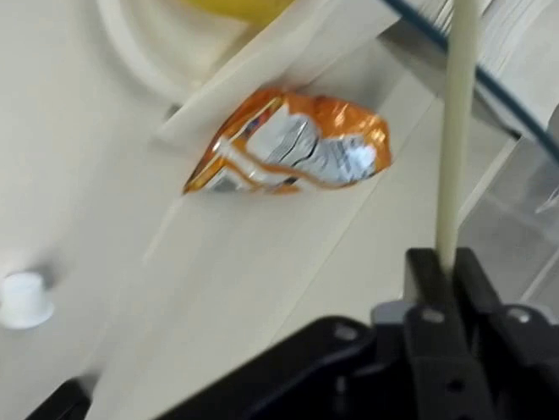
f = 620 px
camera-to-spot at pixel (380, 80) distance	23.8in.
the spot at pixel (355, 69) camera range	22.5in.
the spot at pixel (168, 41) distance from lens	16.9in.
